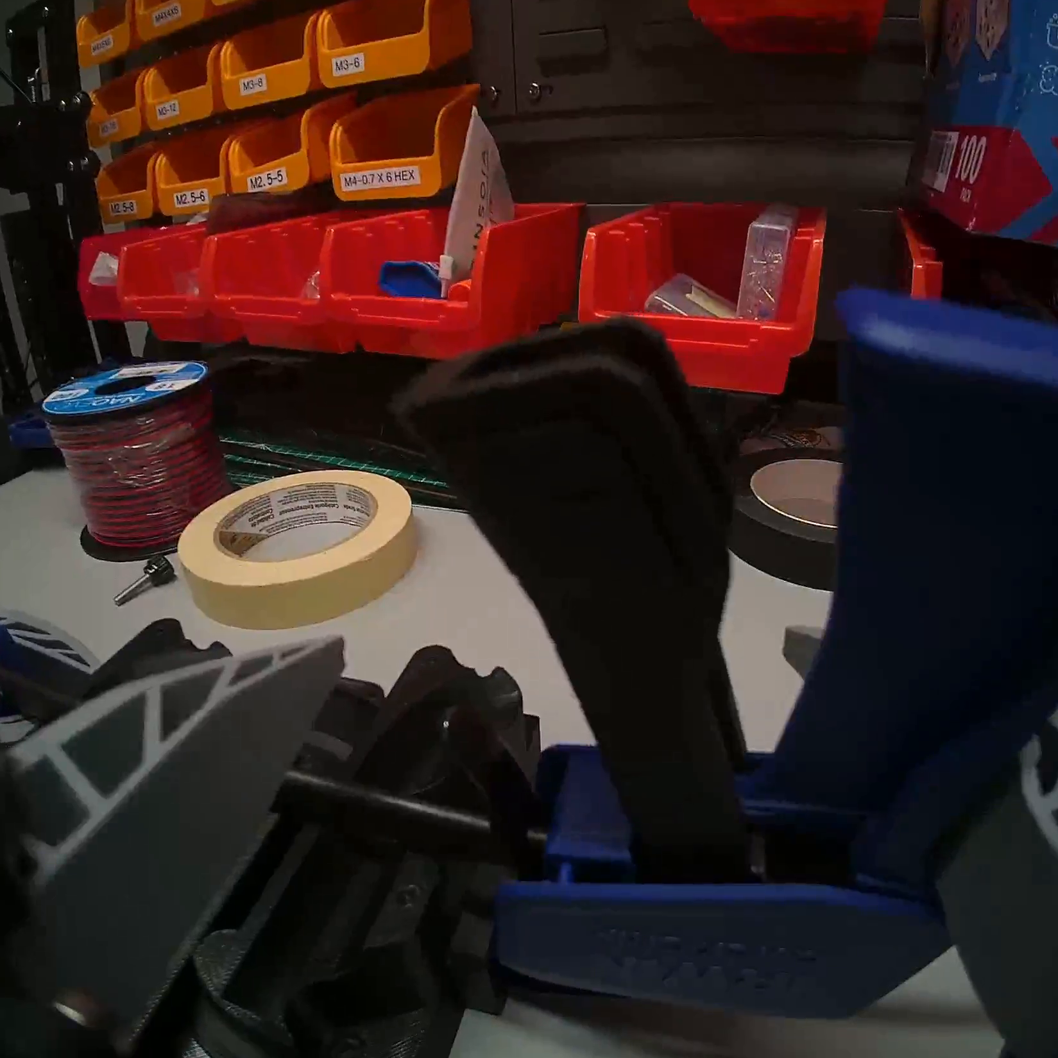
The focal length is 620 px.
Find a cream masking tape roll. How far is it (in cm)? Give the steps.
Pixel: (270, 592)
Opposite edges: (183, 575), (414, 524)
Apparent size = √((414 - 183)² + (575 - 524)²) = 237 px
Real size ≈ 10.6 cm
Depth = focal length × real size / apparent size = 620 × 10.6 / 237 = 27.7 cm
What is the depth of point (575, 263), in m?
0.428
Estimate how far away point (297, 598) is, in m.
0.265
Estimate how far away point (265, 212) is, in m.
0.413
